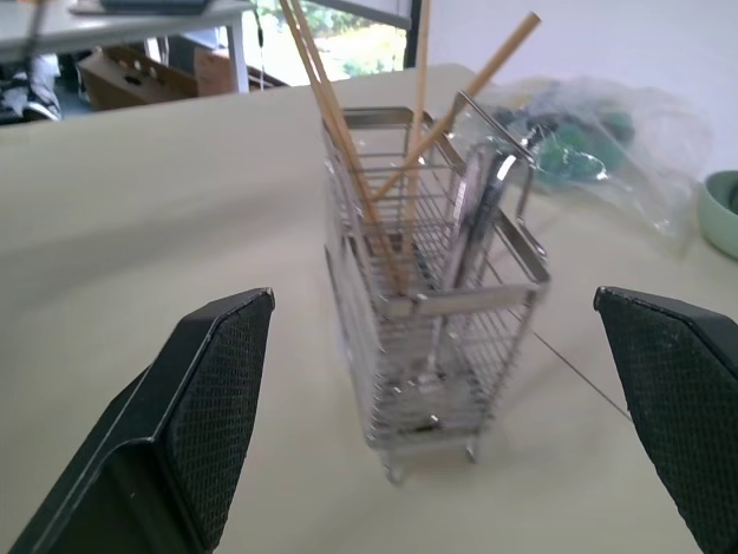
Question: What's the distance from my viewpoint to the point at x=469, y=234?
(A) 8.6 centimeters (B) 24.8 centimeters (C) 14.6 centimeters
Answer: B

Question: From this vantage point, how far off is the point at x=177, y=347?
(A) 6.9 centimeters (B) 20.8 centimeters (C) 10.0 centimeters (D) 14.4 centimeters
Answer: A

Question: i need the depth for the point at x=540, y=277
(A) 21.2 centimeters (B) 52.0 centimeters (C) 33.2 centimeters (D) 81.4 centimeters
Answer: A

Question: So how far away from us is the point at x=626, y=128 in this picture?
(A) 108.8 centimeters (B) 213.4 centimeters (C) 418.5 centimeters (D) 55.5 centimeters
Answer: D

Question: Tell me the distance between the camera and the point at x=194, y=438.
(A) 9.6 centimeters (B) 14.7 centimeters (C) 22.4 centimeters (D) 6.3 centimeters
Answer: D

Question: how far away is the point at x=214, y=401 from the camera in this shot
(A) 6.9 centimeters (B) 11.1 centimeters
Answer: A

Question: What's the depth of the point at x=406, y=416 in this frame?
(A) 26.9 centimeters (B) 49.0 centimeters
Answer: A

